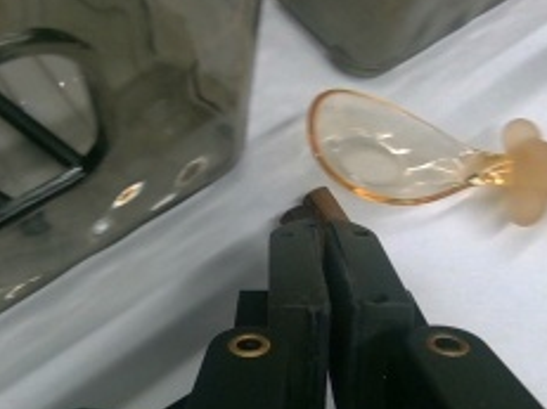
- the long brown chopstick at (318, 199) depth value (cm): 12.3
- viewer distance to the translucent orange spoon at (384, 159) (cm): 12.6
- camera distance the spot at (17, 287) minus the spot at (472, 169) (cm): -2.3
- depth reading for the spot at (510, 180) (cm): 12.1
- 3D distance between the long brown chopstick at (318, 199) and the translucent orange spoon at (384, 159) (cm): 1.9
